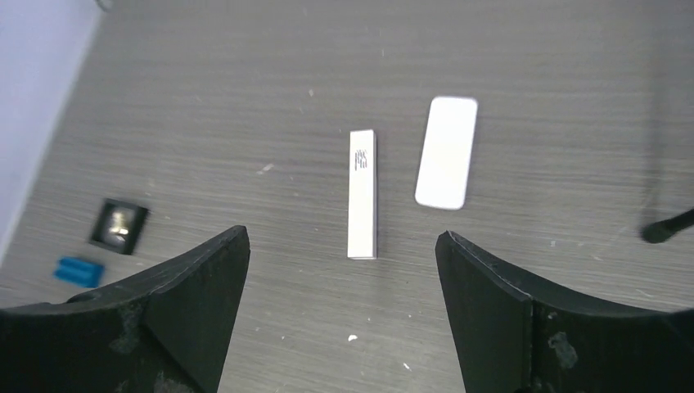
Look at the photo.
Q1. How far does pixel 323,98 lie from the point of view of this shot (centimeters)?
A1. 48.7 cm

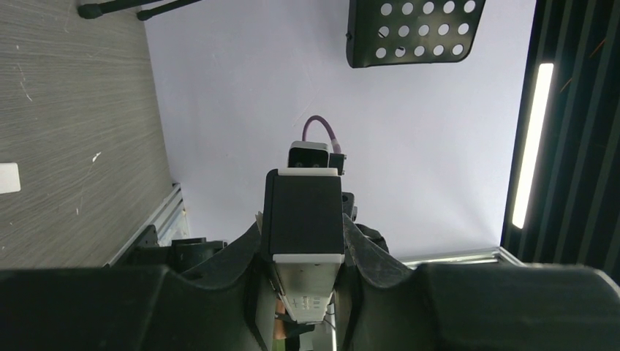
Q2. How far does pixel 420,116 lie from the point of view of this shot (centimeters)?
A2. 82.1 cm

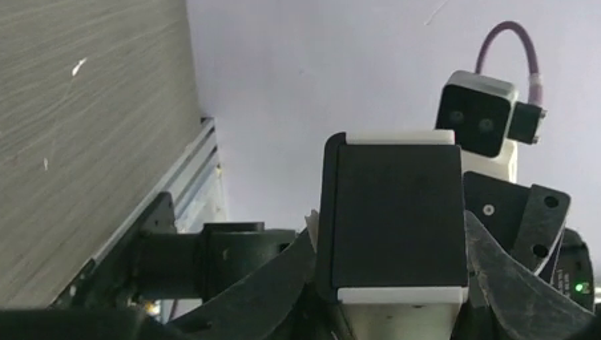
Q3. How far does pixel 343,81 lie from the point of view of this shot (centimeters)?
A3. 79.6 cm

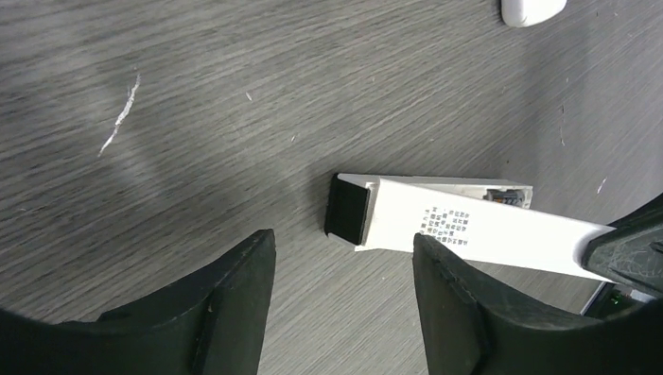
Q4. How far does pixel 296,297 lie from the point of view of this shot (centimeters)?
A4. 18.2 cm

